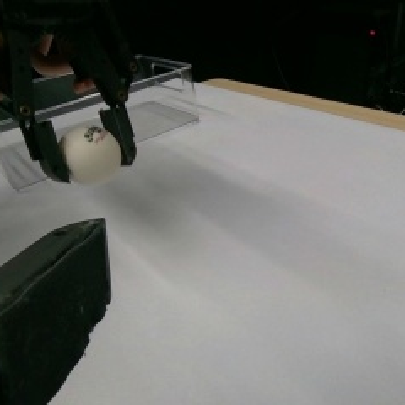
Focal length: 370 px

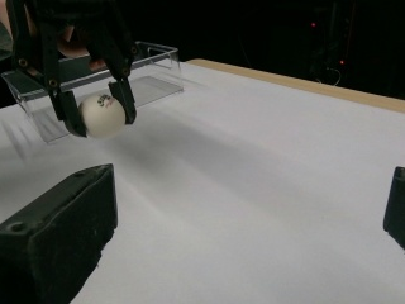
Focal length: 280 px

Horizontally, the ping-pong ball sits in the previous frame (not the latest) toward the left.
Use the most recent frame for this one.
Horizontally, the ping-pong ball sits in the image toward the left.
